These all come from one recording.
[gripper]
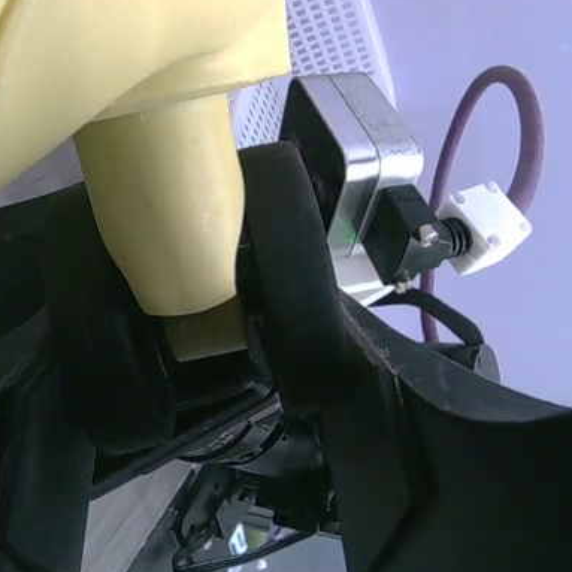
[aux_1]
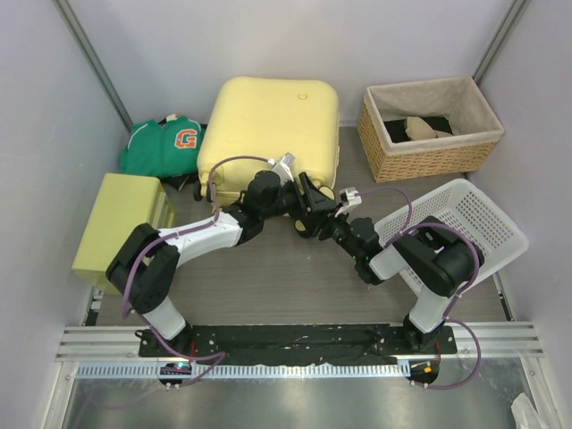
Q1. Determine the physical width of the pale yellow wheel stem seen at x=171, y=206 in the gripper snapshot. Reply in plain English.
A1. Roughly 27mm.

